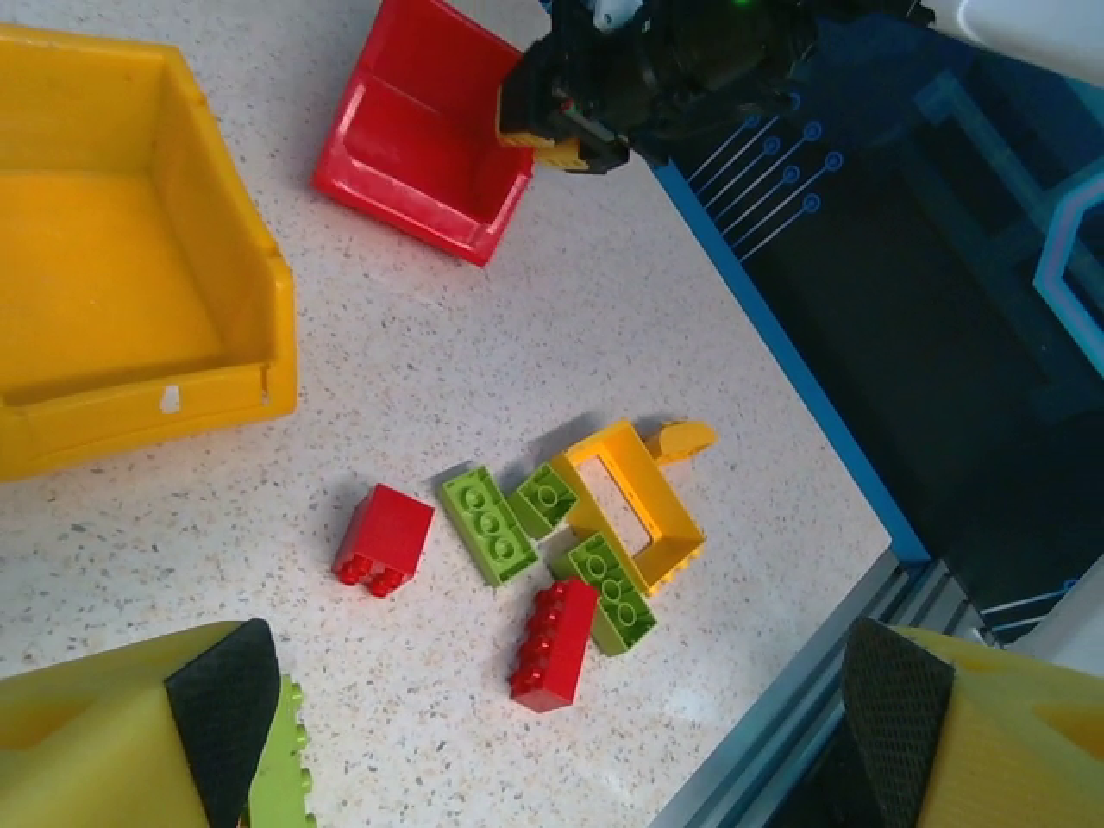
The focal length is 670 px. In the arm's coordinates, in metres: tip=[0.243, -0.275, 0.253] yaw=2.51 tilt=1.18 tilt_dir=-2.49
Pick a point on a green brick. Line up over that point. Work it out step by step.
Green brick: pixel (285, 768)
Going straight down, the gripper lands at: (209, 798)
Error right in the picture ≈ 0.017 m
Error up in the picture ≈ 0.009 m
Picture right, in the arm's axes = (cos(yaw), sin(yaw)) = (cos(2.51), sin(2.51)) = (-0.807, 0.590)
Picture up, in the arm's axes = (-sin(yaw), cos(yaw)) = (-0.590, -0.807)
Move = error right × picture right + error up × picture up = 0.017 × (-0.807, 0.590) + 0.009 × (-0.590, -0.807) = (-0.019, 0.003) m
Goal = tip + move = (0.243, -0.275) + (-0.019, 0.003) = (0.224, -0.272) m
Distance to move = √((-0.019)² + 0.003²) = 0.019 m
Already lined up (within 0.02 m)? 0.019 < 0.02, so yes
